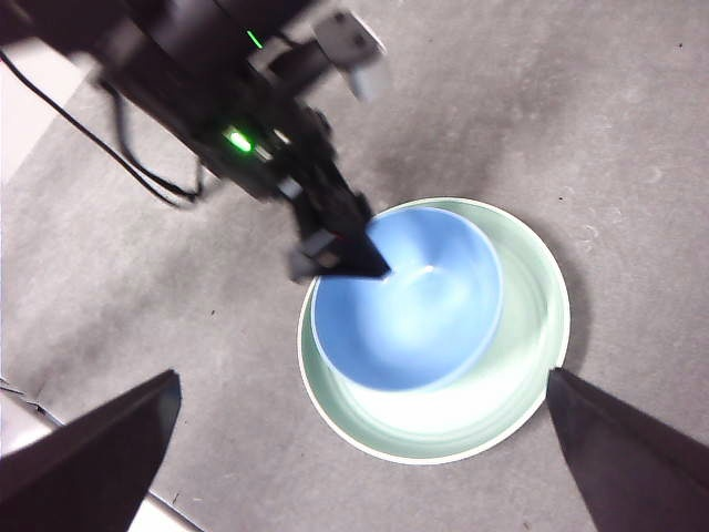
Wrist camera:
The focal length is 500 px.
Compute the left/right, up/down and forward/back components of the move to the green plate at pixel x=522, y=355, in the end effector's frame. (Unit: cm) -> right: 10.8; down: 10.9; forward: 19.1
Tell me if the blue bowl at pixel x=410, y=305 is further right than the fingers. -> yep
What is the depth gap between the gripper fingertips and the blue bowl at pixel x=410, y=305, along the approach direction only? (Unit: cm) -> 24.7
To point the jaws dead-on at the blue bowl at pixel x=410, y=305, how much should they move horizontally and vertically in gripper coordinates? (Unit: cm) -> right: 3.6; down: 9.8
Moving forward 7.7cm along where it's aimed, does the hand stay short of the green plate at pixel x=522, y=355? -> yep
